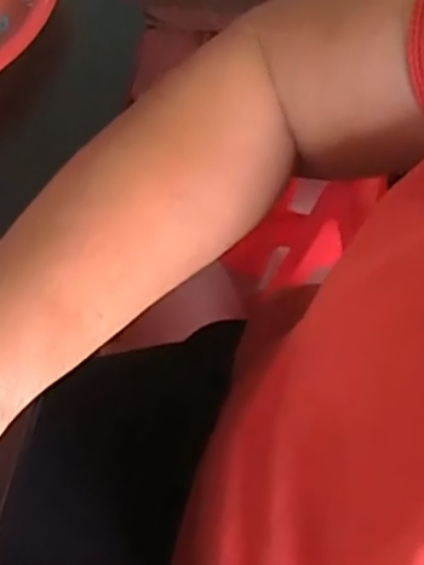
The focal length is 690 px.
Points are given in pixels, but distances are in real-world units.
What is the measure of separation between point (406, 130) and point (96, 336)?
151 millimetres

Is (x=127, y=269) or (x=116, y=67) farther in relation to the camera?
(x=116, y=67)

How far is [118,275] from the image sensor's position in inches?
10.85

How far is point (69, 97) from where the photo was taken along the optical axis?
1.578 feet

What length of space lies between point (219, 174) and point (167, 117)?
36mm

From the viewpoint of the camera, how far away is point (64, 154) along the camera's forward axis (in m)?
0.505

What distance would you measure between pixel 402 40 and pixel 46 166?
0.318 m

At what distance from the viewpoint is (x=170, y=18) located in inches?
32.31

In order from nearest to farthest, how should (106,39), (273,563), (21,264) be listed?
1. (21,264)
2. (273,563)
3. (106,39)

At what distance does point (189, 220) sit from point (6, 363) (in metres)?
0.099

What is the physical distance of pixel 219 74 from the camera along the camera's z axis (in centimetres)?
30.9

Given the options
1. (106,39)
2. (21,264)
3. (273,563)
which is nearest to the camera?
(21,264)

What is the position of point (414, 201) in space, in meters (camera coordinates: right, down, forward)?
(0.076, -0.031, 0.263)

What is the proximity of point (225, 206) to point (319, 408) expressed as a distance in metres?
0.094

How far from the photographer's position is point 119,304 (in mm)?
278

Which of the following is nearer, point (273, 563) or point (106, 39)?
point (273, 563)

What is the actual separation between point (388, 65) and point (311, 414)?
13.5 cm

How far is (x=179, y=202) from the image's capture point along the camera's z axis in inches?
11.57

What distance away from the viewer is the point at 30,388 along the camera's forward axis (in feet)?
0.826

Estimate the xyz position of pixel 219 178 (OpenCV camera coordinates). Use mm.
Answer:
(3, -46, 302)

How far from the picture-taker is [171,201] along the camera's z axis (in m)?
0.291

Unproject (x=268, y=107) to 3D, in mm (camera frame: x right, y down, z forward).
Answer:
(26, -79, 306)
